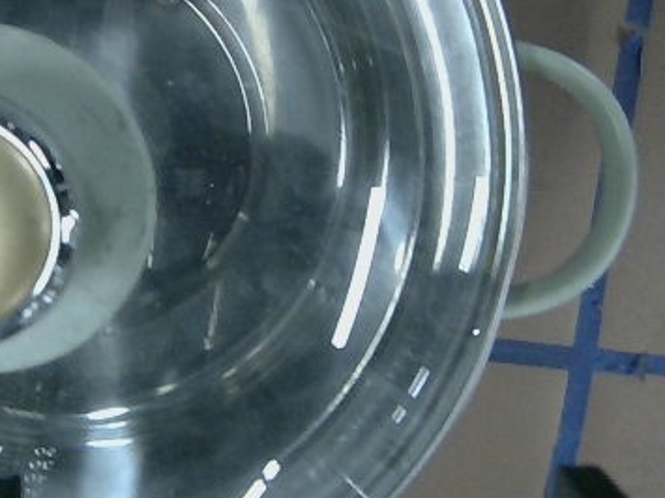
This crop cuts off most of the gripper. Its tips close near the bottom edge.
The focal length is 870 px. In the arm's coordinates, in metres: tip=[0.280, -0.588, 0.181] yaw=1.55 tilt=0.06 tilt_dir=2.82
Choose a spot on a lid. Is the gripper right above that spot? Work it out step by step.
Lid: pixel (70, 146)
Spot straight below the gripper: (248, 333)
Gap right in the image: about -0.038 m
Gap up in the image: about 0.063 m
Image right, in the arm's axes = (cos(yaw), sin(yaw)) = (cos(1.55), sin(1.55)) = (0.021, 1.000)
Image up, in the arm's axes = (-sin(yaw), cos(yaw)) = (-1.000, 0.021)
Move = gap right * image right + gap up * image up = -0.038 * (0.021, 1.000) + 0.063 * (-1.000, 0.021) = (-0.064, -0.037) m
Goal = tip + move = (0.280, -0.588) + (-0.064, -0.037) = (0.216, -0.625) m
Length of the move = sqrt((-0.064)^2 + (-0.037)^2) = 0.074 m
Lined up (within 0.02 m)? 0.074 >= 0.02, so no
